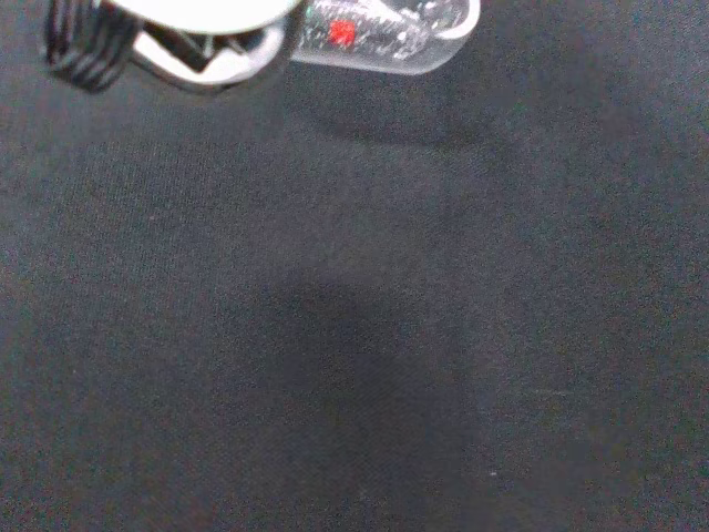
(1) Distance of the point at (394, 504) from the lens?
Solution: 0.143m
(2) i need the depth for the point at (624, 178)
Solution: 0.184m
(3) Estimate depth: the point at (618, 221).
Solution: 0.178m
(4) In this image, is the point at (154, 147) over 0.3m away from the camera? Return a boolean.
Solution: false
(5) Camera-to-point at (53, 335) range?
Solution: 0.145m
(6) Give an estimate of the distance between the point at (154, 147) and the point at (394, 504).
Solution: 0.100m
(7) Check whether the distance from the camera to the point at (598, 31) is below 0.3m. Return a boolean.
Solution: true
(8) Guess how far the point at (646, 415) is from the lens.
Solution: 0.159m
